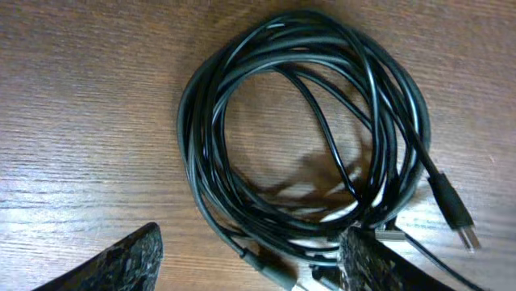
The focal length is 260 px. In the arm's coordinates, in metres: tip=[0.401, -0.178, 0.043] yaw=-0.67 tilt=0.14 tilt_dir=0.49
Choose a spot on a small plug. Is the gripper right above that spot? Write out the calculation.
Small plug: at (452, 207)
Where the gripper would land: (251, 179)
Offset right in the image ≈ 0.070 m
Offset up in the image ≈ 0.012 m (measured parallel to the ground, though from here the point appears below the landing spot)
Image right, in the arm's axes = (cos(yaw), sin(yaw)) = (cos(-0.67), sin(-0.67)) = (0.784, -0.621)
Image up, in the arm's axes = (-sin(yaw), cos(yaw)) = (0.621, 0.784)
Move = offset right × image right + offset up × image up = 0.070 × (0.784, -0.621) + 0.012 × (0.621, 0.784) = (0.062, -0.034) m
New position = tip + move = (0.401, -0.178) + (0.062, -0.034) = (0.463, -0.212) m
Distance to move = √(0.062² + (-0.034)²) = 0.071 m
Lined up (within 0.02 m)? 0.071 ≥ 0.02, so no
